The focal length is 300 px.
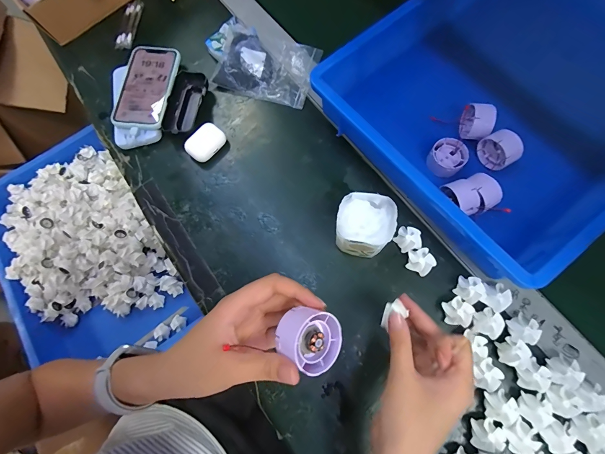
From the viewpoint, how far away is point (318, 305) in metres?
0.239

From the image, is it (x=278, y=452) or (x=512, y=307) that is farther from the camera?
(x=278, y=452)

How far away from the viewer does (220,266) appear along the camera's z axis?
15.92 inches

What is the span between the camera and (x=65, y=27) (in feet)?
1.711

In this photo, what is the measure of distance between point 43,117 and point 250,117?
104.5 centimetres

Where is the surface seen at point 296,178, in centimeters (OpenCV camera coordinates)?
(-0.9, -7.1, 43.7)

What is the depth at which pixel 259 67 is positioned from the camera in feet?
1.609

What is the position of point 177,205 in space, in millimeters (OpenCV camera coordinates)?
(-185, -33, 438)

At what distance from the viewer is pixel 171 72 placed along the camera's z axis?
477 millimetres

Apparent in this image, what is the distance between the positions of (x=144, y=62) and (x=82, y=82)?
13.8 centimetres

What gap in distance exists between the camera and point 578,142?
450 mm

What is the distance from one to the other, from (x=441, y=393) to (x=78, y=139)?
2.859 ft

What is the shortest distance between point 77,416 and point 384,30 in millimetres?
601

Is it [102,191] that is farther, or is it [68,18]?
[102,191]

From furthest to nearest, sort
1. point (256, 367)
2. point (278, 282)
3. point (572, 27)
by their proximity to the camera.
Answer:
point (572, 27)
point (278, 282)
point (256, 367)

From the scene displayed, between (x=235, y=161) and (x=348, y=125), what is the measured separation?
0.583 ft

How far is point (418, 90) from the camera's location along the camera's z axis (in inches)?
19.69

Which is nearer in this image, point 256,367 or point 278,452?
point 256,367

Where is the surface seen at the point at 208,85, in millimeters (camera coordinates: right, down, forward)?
(-151, -229, 478)

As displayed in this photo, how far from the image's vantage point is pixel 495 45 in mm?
581

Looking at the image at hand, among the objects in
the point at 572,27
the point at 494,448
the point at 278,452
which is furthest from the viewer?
the point at 572,27

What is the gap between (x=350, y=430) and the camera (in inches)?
13.70

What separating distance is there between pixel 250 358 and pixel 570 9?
2.561ft
